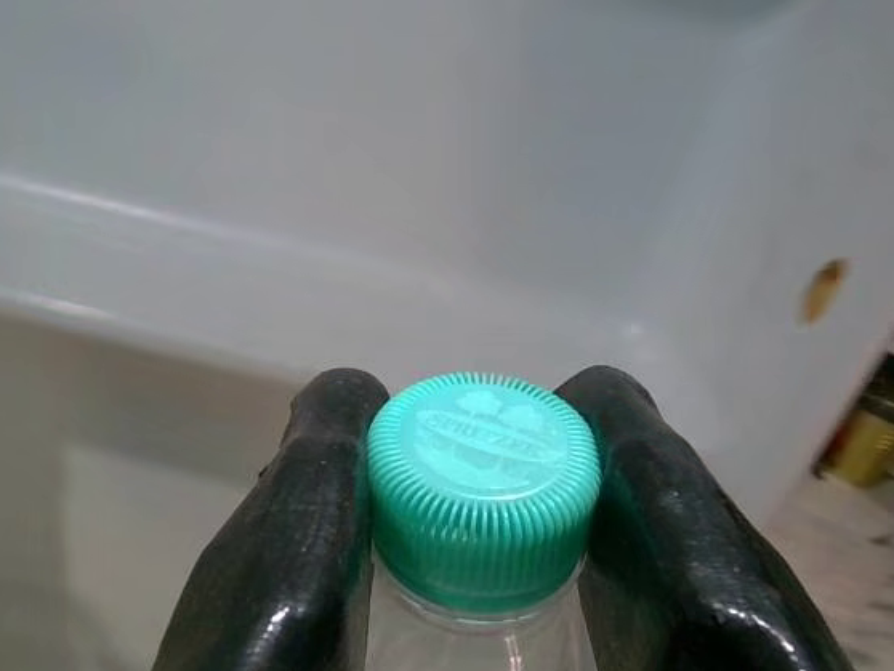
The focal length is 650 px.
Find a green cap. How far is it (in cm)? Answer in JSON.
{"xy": [484, 471], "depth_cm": 7.7}
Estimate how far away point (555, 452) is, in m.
0.08
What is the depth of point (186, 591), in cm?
6.1
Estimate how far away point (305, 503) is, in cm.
6.5
